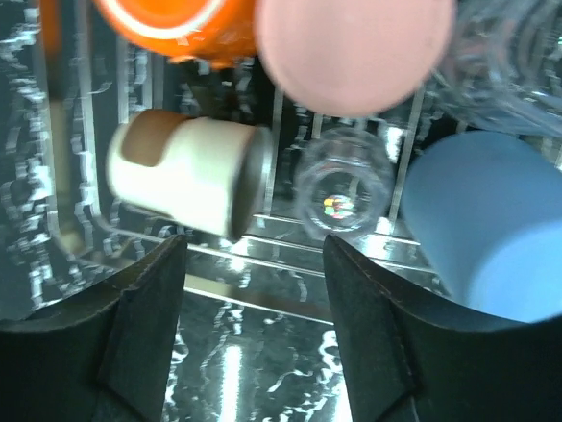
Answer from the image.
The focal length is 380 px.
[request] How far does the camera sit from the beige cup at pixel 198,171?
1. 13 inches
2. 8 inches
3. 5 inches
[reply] 2. 8 inches
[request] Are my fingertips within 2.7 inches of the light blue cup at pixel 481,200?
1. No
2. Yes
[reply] 1. No
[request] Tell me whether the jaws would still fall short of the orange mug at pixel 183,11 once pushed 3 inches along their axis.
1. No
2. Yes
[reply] 2. Yes
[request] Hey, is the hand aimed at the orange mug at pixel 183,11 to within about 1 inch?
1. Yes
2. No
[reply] 2. No
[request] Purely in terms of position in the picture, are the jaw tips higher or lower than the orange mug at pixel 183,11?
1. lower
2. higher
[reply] 1. lower
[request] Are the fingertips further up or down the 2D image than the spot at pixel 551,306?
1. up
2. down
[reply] 1. up
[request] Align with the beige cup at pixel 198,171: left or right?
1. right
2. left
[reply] 2. left
